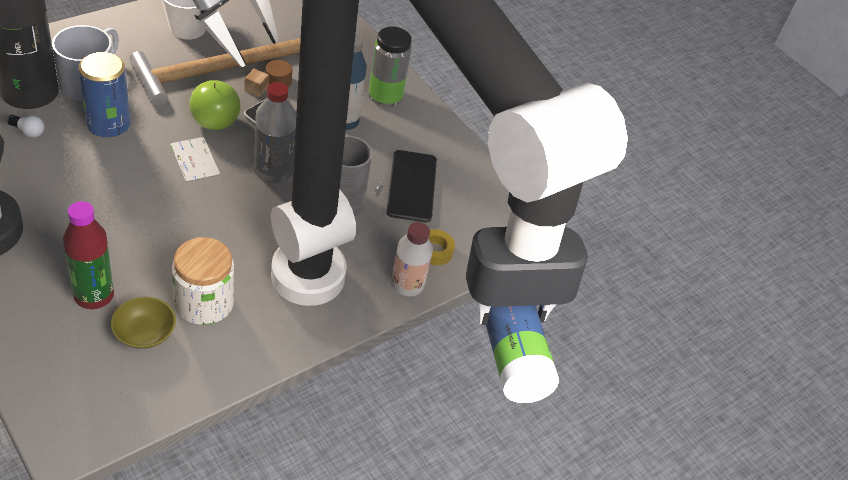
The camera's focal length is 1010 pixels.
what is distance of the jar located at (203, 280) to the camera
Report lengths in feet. 4.2
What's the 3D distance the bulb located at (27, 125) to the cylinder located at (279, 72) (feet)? 1.3
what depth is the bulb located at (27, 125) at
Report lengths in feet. 5.0
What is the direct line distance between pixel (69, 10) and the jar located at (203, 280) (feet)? 6.3
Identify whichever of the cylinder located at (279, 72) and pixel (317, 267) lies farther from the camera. cylinder located at (279, 72)
